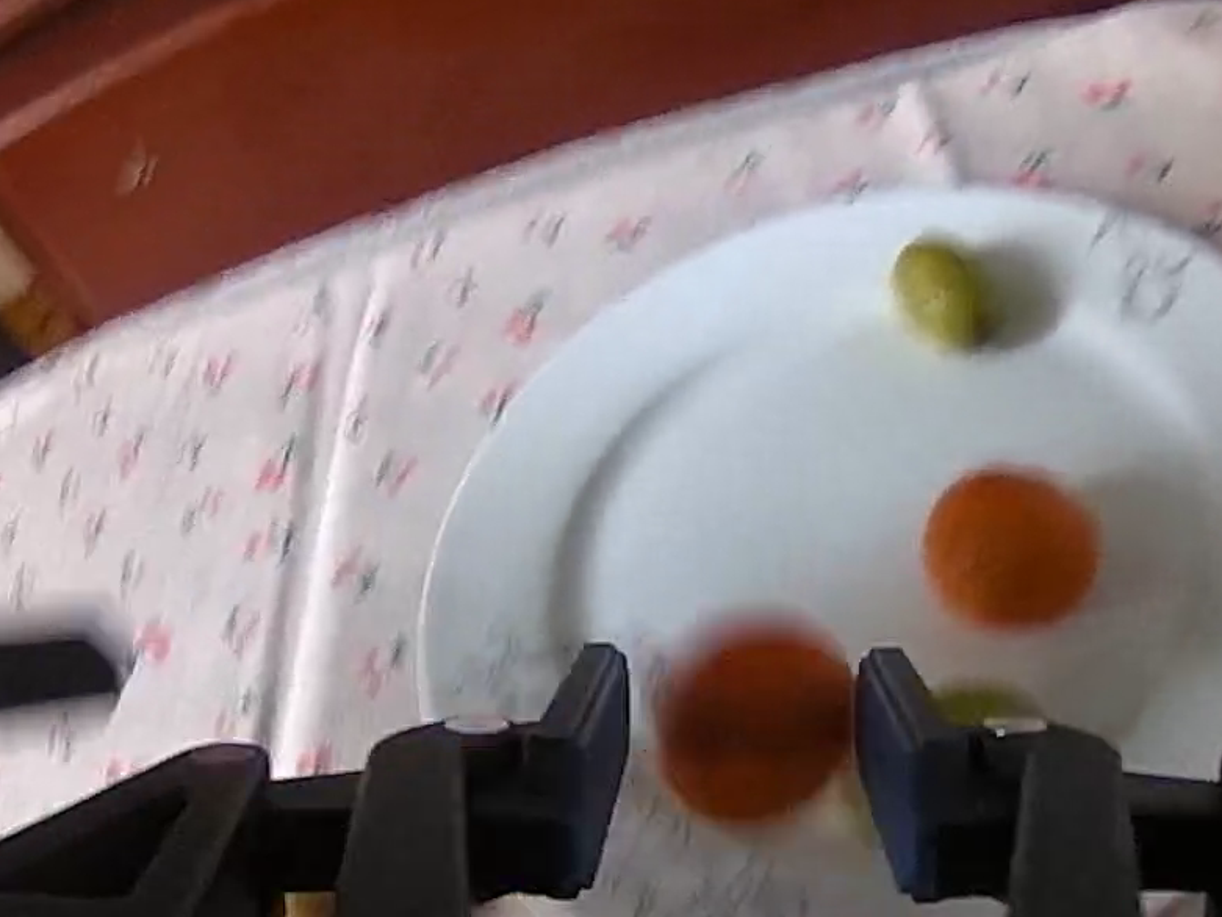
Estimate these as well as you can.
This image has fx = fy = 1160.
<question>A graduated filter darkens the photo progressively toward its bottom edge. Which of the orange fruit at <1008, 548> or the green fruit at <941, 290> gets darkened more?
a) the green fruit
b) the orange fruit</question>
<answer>b) the orange fruit</answer>
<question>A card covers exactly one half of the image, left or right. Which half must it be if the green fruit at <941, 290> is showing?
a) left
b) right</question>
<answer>a) left</answer>
